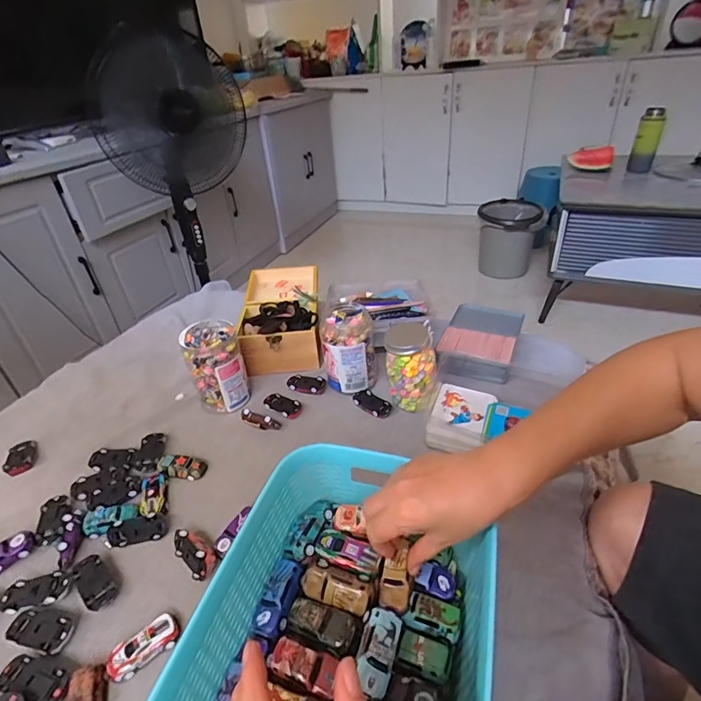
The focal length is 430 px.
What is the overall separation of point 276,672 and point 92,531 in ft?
1.02

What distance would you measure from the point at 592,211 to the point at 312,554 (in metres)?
1.42

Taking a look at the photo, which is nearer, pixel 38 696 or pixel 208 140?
pixel 38 696

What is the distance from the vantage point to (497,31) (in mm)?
2127

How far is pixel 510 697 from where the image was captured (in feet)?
1.19

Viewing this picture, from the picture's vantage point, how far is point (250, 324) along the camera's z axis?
2.502 ft

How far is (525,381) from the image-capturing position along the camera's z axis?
0.70m

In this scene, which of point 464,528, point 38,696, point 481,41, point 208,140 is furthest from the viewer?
point 481,41

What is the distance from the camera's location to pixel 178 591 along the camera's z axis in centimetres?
45.8

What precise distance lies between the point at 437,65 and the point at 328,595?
266.7cm

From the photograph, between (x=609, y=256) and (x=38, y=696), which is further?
(x=609, y=256)

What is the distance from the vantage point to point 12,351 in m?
1.18

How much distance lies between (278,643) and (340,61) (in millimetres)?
2788

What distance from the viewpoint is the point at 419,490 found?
341mm

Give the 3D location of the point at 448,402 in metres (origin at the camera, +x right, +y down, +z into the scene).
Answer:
(0.140, 0.075, 0.609)

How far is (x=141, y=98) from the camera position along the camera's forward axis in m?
1.31

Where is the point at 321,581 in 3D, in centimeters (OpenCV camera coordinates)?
(-2.5, 20.4, 37.6)

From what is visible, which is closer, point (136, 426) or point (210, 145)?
point (136, 426)

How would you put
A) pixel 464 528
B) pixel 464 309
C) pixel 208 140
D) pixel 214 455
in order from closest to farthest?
pixel 464 528 → pixel 214 455 → pixel 464 309 → pixel 208 140

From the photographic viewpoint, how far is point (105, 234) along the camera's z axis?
1381 mm

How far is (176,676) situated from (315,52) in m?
2.84

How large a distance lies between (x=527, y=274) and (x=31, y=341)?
1978mm

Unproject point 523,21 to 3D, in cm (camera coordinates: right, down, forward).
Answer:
(82.6, -156.9, 203.1)
